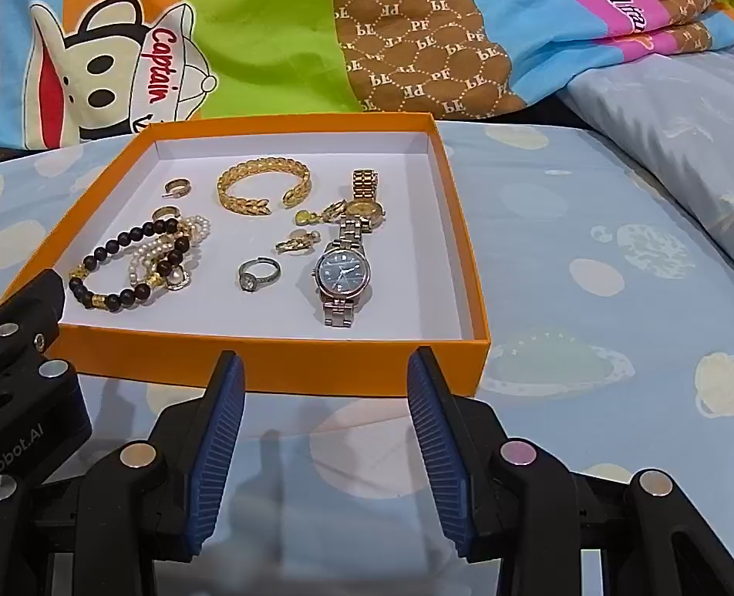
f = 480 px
Is the point at (569, 449) farther from the camera than the point at (274, 237)? Return a boolean.
False

What's the camera's distance to the point at (476, 28)? No need to be exact.
0.38 m.

Estimate the distance between the camera and the point at (253, 408). No need to be exact.
0.17 m.

i need the depth for the point at (574, 229)
No need to be exact.
0.26 m.

Need depth of the point at (685, 482) from the camera. No need to be exact.
0.14 m.

Tell me how far into the scene the point at (55, 102) sits, measured from the camera. No need to be exact.
0.38 m.

